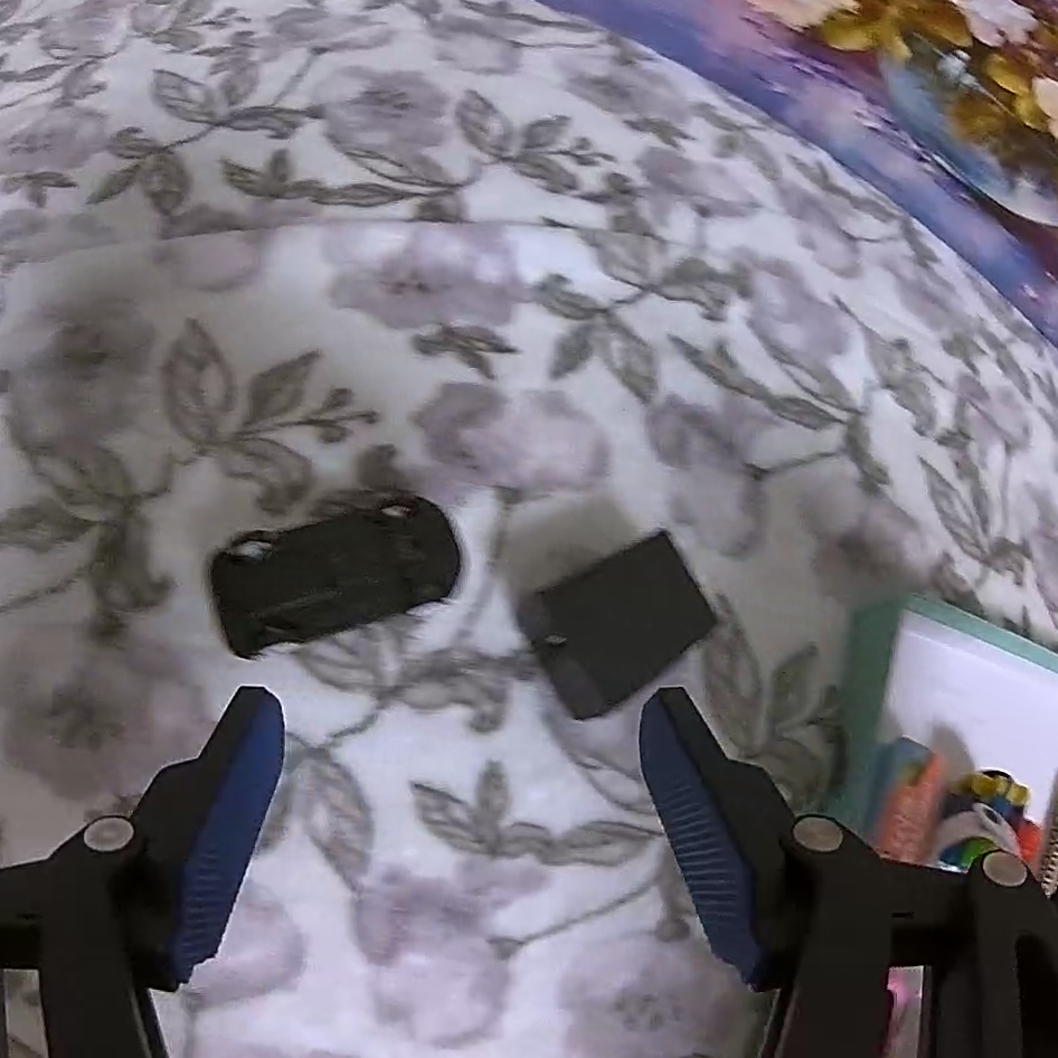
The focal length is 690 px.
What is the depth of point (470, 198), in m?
0.267
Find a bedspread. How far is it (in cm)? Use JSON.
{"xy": [152, 232], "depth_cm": 23.8}
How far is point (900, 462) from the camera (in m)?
0.268
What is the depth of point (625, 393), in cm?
25.0
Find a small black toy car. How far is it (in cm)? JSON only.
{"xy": [350, 569], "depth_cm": 19.0}
